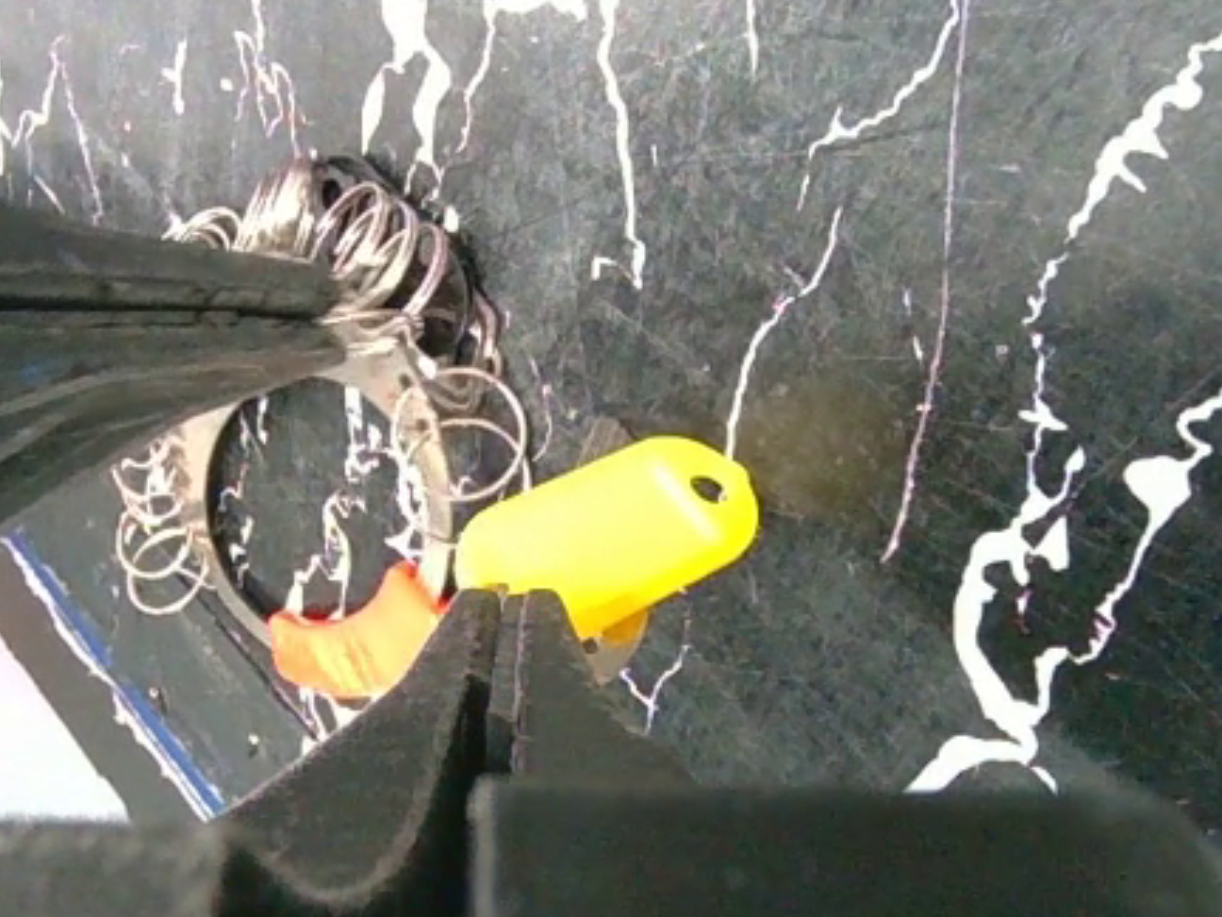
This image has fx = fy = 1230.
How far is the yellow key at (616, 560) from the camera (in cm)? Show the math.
Actual span ≈ 2.2 cm
Endpoints: (577, 471), (638, 611)
Span in the image = √((638 - 577)² + (611 - 471)²) = 153 px
Depth = focal length · actual span / span in the image = 1230 · 2.2 / 153 = 17.7 cm
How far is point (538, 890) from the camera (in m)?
0.032
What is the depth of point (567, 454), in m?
0.208
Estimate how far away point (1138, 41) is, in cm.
12.8
